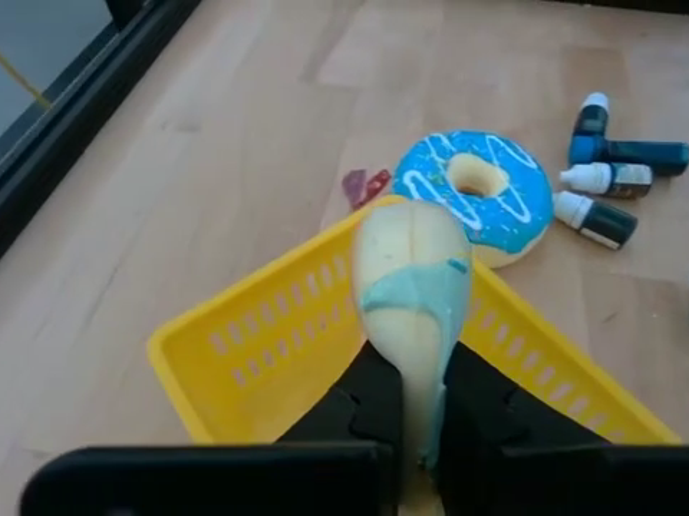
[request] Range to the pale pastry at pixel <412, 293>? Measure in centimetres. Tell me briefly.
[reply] Along the camera's viewing axis, the pale pastry at pixel <412, 293> is 8.5cm out.
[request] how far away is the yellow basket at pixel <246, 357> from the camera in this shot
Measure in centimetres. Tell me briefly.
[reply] The z-distance from the camera to the yellow basket at pixel <246, 357> is 18.2cm.
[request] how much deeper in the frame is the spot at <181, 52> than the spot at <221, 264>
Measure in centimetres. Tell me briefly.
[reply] The difference in camera distance, the spot at <181, 52> minus the spot at <221, 264>, is 11.5cm.
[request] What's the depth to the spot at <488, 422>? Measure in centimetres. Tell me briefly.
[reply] The spot at <488, 422> sits 6.3cm from the camera.
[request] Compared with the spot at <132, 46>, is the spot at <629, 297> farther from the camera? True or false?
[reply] False.
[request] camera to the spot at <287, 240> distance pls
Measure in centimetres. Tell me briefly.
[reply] The z-distance from the camera to the spot at <287, 240> is 25.2cm.
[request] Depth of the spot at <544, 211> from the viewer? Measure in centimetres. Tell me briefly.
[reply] From the viewpoint of this photo, the spot at <544, 211> is 22.6cm away.
